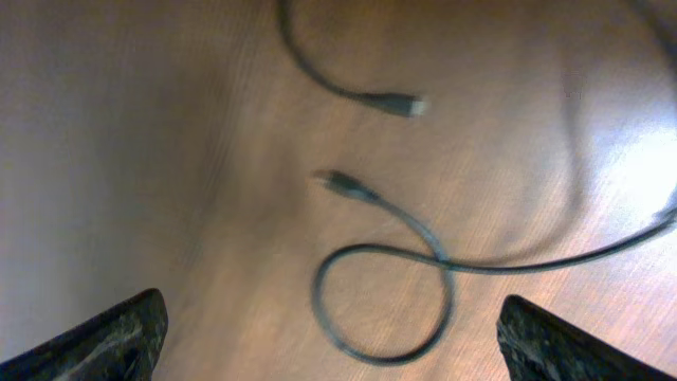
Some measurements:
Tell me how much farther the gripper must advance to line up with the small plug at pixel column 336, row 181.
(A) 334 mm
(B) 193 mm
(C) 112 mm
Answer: (B) 193 mm
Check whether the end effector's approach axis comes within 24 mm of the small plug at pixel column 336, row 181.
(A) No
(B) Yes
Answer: (A) No
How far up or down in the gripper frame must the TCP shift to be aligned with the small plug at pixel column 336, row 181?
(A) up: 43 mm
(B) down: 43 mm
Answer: (B) down: 43 mm
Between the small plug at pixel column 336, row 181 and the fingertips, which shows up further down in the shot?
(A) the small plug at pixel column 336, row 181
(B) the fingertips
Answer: (B) the fingertips
